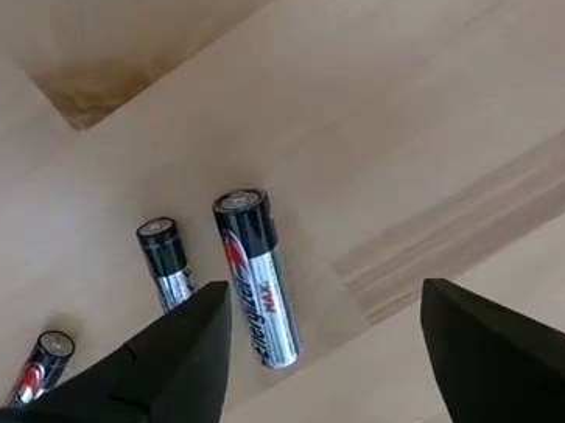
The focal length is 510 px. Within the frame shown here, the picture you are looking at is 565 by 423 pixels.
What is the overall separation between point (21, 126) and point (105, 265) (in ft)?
0.13

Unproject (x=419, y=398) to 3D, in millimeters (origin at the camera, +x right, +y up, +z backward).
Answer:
(45, -62, -167)

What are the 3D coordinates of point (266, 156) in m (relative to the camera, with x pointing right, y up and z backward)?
(-0.004, 0.014, -0.126)

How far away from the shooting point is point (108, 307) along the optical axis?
13.6 cm

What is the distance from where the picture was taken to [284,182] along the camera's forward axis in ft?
0.42

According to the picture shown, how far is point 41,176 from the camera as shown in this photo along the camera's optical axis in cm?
12.0

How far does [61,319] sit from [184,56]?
3.06 inches

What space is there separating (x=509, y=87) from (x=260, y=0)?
66 millimetres

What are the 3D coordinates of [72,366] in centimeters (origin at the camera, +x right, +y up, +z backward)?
(-5.9, -4.4, -14.1)

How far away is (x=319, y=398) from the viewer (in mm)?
160

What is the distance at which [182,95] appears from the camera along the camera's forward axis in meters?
0.12

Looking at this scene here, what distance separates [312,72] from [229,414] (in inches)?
4.20

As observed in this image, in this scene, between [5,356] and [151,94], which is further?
[5,356]

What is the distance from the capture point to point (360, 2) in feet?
0.38

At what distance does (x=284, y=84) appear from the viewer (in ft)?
0.39

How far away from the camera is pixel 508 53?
0.406ft

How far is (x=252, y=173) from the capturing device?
12.7 centimetres

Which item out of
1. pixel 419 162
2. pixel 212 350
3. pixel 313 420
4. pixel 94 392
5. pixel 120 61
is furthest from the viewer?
pixel 313 420

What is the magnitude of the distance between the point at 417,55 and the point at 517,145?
3.8 cm

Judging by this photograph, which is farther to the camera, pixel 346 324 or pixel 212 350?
pixel 346 324

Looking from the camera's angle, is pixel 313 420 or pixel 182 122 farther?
pixel 313 420

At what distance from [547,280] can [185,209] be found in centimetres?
11.0

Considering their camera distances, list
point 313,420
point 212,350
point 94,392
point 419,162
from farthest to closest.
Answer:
point 313,420, point 419,162, point 212,350, point 94,392
